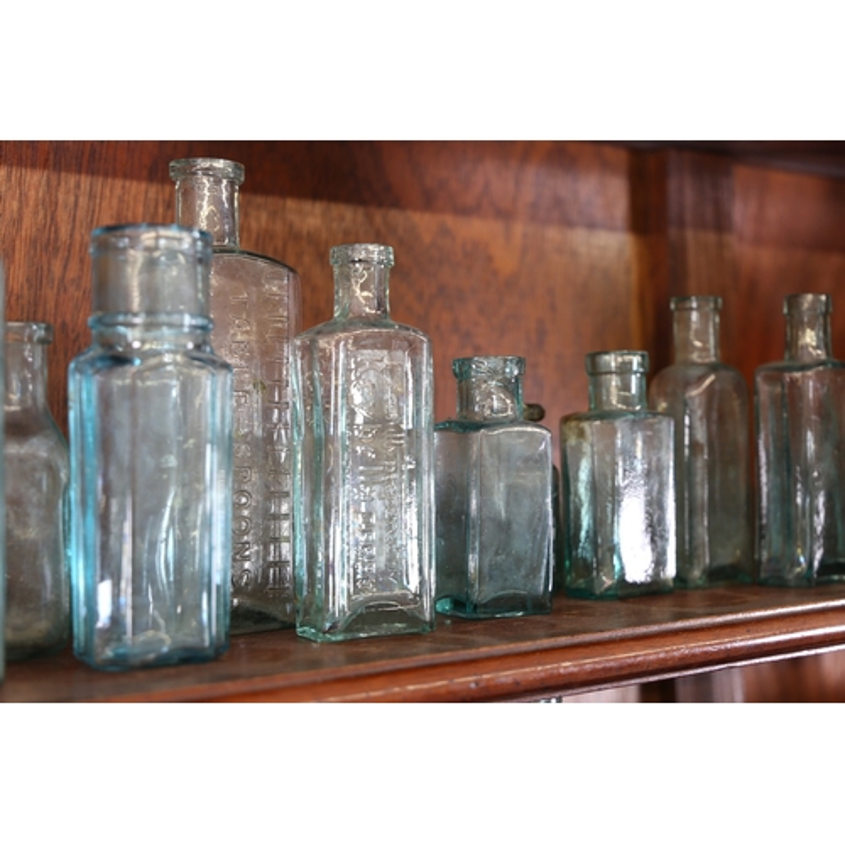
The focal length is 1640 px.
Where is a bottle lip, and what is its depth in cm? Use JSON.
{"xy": [149, 237], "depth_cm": 55.4}
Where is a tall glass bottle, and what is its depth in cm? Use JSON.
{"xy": [259, 389], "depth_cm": 62.9}
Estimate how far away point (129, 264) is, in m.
0.555
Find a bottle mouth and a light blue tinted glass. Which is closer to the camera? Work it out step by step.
Bottle mouth: at (208, 169), depth ≈ 64.1 cm
Light blue tinted glass: at (149, 463), depth ≈ 55.3 cm
Compare the depths: 55.3 < 64.1
Answer: light blue tinted glass
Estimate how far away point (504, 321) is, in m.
0.832
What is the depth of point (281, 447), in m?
0.635
